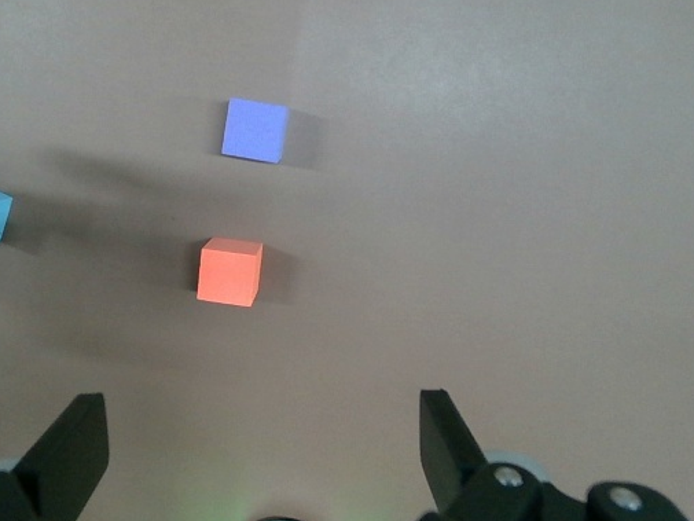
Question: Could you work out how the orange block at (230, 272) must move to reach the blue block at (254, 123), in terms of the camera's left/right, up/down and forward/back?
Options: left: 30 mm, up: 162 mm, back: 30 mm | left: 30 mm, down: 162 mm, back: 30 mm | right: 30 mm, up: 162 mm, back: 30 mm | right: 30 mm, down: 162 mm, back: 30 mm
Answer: right: 30 mm, up: 162 mm, back: 30 mm

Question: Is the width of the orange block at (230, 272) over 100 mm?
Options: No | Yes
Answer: No

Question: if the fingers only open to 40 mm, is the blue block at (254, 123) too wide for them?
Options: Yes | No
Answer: Yes

